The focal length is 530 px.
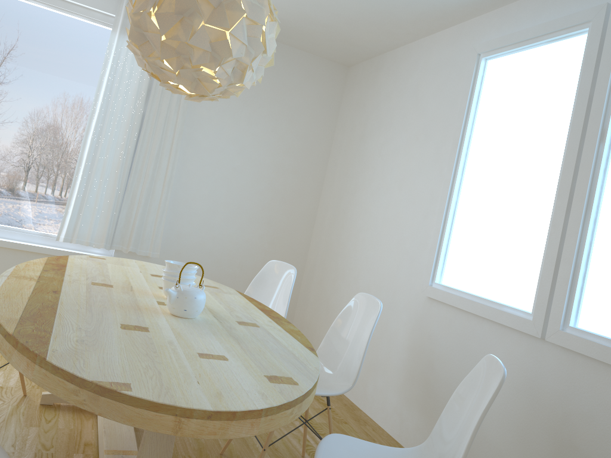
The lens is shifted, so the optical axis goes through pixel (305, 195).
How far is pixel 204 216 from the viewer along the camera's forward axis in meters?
4.60

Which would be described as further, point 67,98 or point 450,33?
point 67,98

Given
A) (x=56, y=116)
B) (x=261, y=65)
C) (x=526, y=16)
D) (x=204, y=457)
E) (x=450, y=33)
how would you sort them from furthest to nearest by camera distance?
(x=56, y=116) > (x=450, y=33) > (x=526, y=16) > (x=204, y=457) > (x=261, y=65)

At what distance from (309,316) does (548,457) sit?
2.61 m

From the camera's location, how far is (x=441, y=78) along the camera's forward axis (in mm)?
3608

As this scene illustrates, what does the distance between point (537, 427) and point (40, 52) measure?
4185 millimetres

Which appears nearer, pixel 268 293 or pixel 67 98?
pixel 268 293

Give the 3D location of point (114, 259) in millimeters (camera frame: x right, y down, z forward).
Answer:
(-1106, 371, 3055)

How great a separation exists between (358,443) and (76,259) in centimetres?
175

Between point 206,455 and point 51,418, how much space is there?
767 mm

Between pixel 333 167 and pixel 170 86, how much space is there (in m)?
2.83

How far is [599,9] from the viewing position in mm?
2474

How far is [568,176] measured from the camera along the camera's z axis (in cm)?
243

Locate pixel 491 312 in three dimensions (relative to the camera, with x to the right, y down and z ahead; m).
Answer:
(0.94, 0.59, 2.67)

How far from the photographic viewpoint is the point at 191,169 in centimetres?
454

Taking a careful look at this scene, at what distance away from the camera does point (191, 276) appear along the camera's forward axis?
231 centimetres

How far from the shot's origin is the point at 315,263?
4.80m

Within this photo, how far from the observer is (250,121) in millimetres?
4713

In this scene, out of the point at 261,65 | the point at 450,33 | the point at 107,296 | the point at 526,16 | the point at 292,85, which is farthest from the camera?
the point at 292,85

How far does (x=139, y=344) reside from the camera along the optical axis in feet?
5.15

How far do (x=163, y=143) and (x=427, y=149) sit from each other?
216cm

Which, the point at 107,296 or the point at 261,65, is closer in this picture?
the point at 107,296

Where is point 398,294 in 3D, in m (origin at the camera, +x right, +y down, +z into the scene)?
(0.62, 0.66, 3.52)
